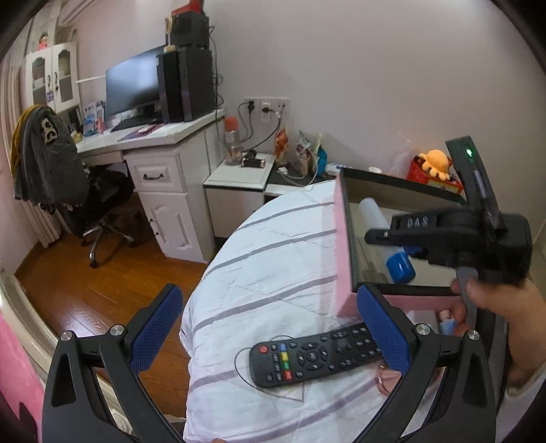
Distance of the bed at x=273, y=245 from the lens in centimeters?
27
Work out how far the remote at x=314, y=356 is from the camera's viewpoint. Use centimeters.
15
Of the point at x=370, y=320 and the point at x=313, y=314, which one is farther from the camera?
point at x=313, y=314
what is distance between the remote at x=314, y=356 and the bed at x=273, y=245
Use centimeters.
15
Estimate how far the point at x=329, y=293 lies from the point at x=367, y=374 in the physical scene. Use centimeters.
10
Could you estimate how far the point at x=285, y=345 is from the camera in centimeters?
16
